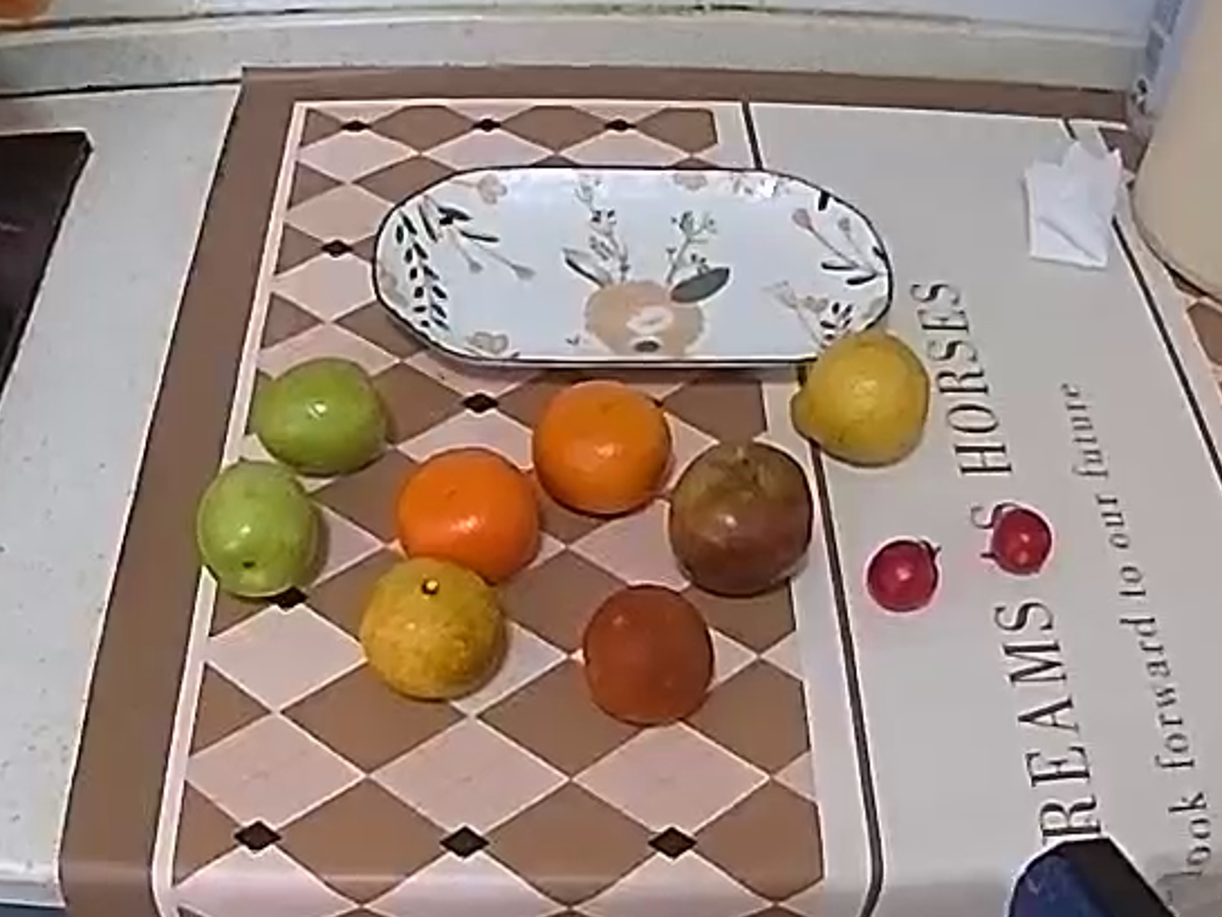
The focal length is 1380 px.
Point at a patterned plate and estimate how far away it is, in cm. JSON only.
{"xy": [633, 265], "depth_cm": 74.7}
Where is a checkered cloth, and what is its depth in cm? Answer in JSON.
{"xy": [498, 855], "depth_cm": 52.9}
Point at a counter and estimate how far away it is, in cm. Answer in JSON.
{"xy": [124, 301], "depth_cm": 75.4}
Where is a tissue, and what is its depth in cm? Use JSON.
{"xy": [1075, 209], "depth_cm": 75.7}
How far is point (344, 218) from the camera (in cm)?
79.3
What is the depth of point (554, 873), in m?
0.524
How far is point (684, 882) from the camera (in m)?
0.518
